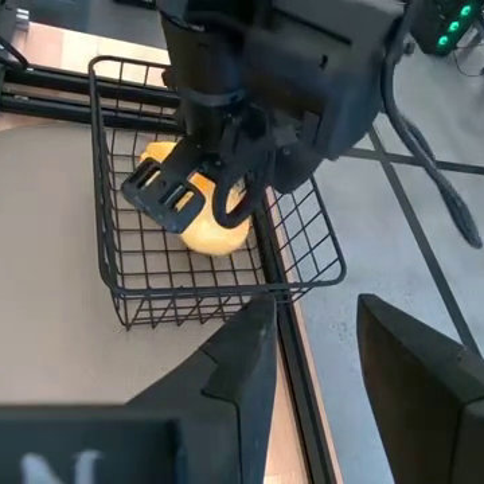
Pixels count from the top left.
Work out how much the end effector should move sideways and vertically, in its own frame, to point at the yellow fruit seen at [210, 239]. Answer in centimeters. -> Shift 8.1cm left and 11.0cm down.
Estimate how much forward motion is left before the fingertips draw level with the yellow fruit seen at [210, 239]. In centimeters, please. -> Looks like 35.4cm.
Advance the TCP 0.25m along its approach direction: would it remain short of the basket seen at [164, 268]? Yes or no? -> Yes.
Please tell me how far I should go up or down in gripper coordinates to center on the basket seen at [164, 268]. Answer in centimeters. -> Move 14.1cm down.
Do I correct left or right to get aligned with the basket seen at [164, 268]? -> Looks like left.
